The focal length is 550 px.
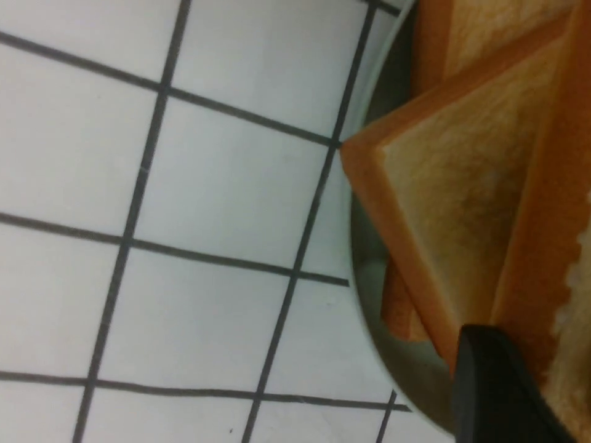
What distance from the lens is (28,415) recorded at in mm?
152

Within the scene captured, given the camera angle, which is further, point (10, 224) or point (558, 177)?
point (10, 224)

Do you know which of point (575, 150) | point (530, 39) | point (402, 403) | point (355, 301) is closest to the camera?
point (575, 150)

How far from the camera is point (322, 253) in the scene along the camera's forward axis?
17.0cm

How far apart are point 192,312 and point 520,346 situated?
9.2cm

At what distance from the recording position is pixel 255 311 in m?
0.167

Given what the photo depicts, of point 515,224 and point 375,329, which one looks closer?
point 515,224

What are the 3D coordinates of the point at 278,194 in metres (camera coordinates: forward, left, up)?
(0.161, 0.005, 0.008)

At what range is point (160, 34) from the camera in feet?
0.465

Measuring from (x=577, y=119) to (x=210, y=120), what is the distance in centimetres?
9.0

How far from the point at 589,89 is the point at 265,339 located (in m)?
0.112

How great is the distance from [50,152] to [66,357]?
0.177 ft

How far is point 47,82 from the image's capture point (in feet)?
0.446

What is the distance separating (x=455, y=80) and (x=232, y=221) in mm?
72

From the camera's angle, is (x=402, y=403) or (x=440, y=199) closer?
(x=440, y=199)

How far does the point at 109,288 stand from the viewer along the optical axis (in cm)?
15.2

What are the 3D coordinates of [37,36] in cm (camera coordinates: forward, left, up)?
(13.3, 5.9, 4.2)

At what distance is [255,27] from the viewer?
149mm

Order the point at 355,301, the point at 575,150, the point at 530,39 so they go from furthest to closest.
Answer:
the point at 355,301 → the point at 530,39 → the point at 575,150

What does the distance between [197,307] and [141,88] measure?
0.061m

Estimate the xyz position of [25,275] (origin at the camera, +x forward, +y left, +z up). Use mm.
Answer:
(144, 67, -14)

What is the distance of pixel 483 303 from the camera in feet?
0.408

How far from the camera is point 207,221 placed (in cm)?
15.6
